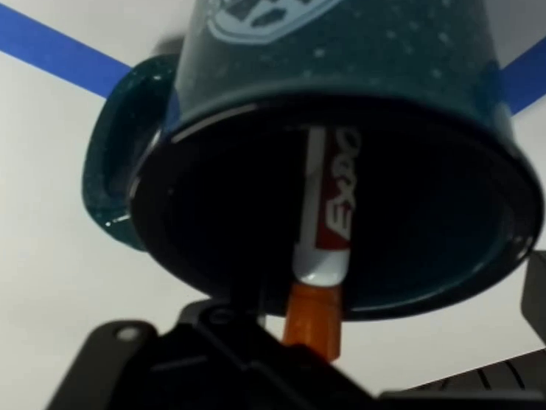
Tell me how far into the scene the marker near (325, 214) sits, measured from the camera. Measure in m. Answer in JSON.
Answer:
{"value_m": 0.154}
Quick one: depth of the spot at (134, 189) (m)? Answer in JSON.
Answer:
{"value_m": 0.125}
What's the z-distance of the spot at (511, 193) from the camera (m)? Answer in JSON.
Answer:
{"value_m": 0.118}
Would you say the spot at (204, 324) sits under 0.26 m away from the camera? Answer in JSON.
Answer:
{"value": true}
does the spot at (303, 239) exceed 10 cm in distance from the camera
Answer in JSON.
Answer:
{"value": true}
